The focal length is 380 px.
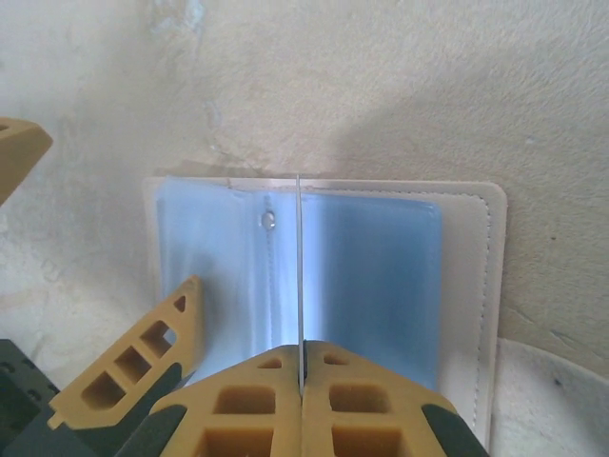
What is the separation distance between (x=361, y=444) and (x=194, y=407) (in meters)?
0.028

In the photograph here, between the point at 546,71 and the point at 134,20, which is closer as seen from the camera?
the point at 546,71

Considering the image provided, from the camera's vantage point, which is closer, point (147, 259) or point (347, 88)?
point (347, 88)

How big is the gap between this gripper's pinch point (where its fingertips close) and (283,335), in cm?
5.0

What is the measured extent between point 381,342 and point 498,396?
3.4 cm

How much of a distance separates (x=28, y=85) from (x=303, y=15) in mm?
263

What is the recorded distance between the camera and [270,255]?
5.52 inches

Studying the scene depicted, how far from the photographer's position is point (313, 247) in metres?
0.127

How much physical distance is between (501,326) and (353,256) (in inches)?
1.77

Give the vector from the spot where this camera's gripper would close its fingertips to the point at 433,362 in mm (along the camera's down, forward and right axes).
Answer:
(5, 14, 37)

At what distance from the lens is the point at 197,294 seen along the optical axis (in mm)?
147

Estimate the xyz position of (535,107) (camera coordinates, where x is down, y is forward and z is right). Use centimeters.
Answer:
(-2.8, 8.7, 5.5)

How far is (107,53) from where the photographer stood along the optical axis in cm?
20.4

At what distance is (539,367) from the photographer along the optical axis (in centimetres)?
9.3

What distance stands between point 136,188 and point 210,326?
0.089m

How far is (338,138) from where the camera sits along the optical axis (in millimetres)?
121

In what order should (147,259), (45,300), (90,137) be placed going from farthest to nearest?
(45,300), (90,137), (147,259)

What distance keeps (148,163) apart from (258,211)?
85mm

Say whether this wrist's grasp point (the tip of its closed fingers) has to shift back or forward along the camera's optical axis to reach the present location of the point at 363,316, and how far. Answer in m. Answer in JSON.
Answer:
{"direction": "forward", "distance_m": 0.025}

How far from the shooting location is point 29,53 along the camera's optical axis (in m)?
0.271

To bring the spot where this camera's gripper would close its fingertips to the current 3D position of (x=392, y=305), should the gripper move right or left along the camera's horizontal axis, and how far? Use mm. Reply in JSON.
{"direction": "right", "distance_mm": 26}

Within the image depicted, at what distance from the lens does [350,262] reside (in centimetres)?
12.0

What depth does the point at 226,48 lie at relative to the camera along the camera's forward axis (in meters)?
0.147

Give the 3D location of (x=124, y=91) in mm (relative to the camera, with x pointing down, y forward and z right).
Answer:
(-71, 198, -95)

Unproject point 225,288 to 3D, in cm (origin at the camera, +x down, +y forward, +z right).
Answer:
(2.6, 15.9, -3.2)

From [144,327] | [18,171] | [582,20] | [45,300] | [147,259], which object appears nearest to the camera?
[582,20]
